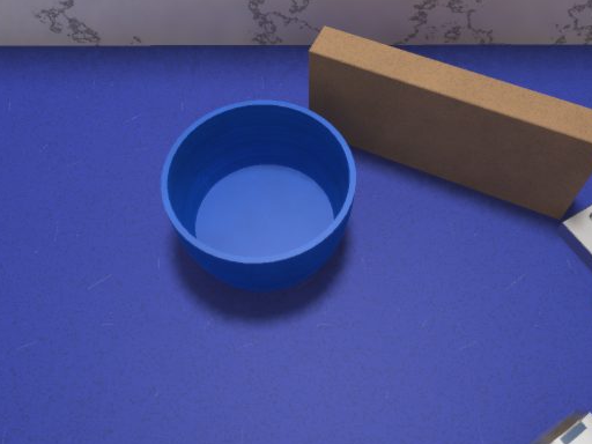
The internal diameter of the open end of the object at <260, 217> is 126 mm.
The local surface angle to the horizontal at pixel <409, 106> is 90°.
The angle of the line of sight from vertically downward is 29°.
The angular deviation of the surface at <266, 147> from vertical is 12°.
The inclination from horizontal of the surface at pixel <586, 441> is 16°.
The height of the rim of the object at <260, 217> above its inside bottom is 66 mm.
